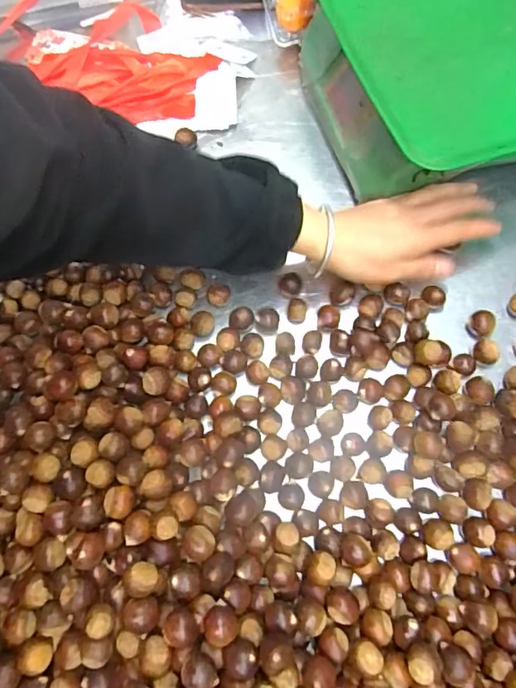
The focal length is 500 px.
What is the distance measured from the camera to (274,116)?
1.783 feet

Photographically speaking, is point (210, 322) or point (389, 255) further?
point (210, 322)

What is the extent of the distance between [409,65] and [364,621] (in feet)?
1.491

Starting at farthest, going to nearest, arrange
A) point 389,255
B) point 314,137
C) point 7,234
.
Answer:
point 314,137 > point 389,255 > point 7,234

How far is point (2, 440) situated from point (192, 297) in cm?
20.1

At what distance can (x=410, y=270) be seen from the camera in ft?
1.466

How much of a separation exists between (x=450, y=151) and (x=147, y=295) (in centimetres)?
29.3

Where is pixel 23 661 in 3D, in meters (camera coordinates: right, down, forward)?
(-0.160, 0.214, 0.363)

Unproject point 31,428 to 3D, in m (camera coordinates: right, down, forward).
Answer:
(-0.183, 0.066, 0.413)

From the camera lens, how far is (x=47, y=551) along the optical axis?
38.3 cm

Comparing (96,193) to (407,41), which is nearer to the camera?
(96,193)

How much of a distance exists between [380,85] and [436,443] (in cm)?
31.2

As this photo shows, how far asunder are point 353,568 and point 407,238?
27.1 centimetres

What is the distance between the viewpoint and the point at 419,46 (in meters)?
0.430

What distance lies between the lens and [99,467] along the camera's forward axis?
15.72 inches

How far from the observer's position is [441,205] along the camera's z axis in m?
0.449

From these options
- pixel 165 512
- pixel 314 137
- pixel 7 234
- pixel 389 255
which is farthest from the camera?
pixel 314 137

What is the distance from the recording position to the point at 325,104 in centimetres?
51.8

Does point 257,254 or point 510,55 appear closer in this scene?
point 257,254

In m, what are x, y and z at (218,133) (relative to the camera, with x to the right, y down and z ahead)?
(-0.045, -0.237, 0.540)

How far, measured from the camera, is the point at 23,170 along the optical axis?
276mm

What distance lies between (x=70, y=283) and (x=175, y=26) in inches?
13.33

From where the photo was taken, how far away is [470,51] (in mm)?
431
